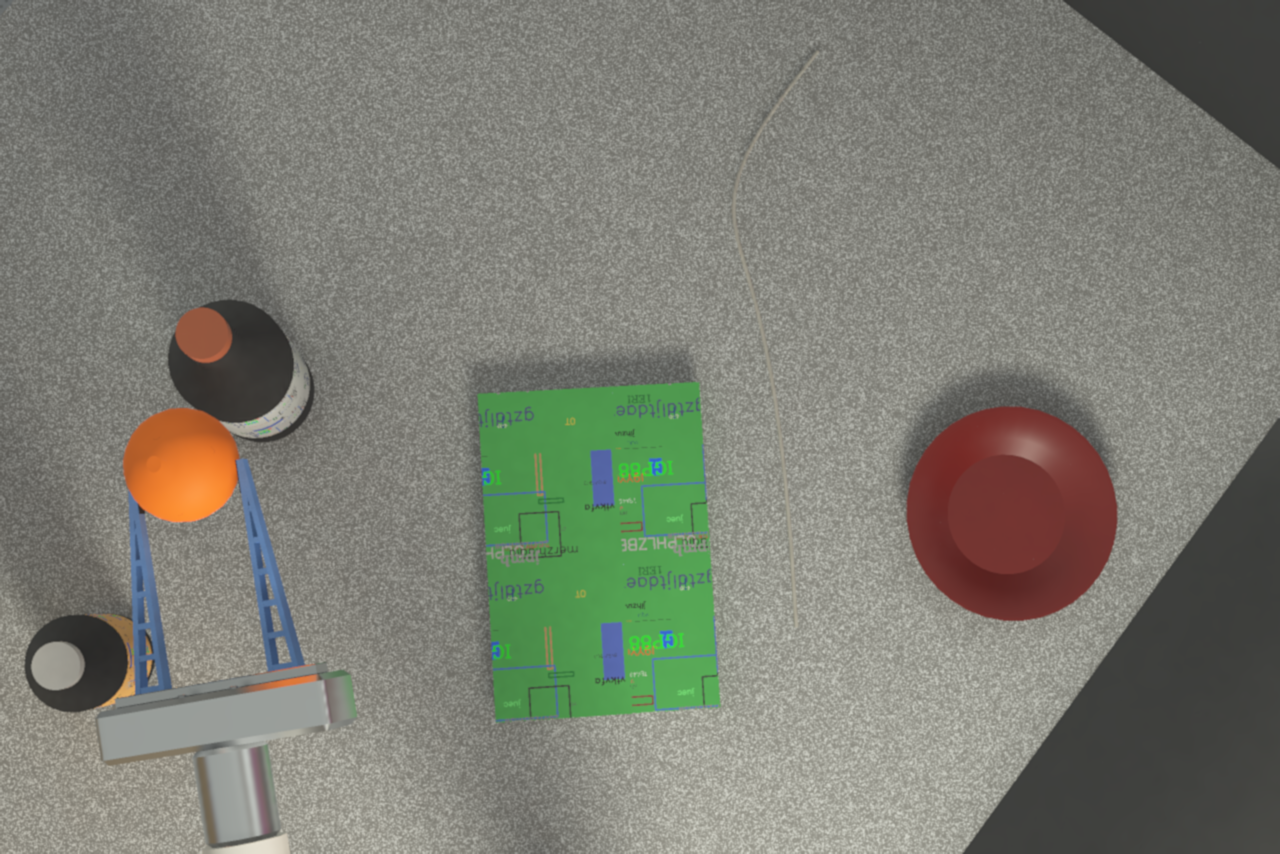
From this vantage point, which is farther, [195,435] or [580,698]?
[580,698]

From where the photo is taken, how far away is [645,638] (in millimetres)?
1413

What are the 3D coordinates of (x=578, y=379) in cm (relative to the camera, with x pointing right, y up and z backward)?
(-4.6, 3.5, -144.4)

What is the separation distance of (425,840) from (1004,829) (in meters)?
0.715

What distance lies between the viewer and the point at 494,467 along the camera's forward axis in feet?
4.644

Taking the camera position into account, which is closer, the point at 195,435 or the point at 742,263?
the point at 195,435

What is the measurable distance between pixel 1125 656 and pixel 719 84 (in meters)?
0.792

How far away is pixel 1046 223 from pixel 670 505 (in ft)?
1.188

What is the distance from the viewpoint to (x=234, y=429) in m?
1.325

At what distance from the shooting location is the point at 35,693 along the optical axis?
1.272 metres

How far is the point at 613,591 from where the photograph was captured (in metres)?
1.414

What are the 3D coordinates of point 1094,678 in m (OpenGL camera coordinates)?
(0.461, -0.255, -1.975)

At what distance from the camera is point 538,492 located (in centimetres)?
141.6

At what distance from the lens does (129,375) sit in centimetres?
141.9

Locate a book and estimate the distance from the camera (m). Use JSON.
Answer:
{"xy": [598, 552], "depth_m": 1.416}

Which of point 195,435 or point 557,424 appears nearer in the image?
point 195,435

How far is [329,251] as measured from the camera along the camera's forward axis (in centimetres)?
143.9

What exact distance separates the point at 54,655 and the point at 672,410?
0.469 meters
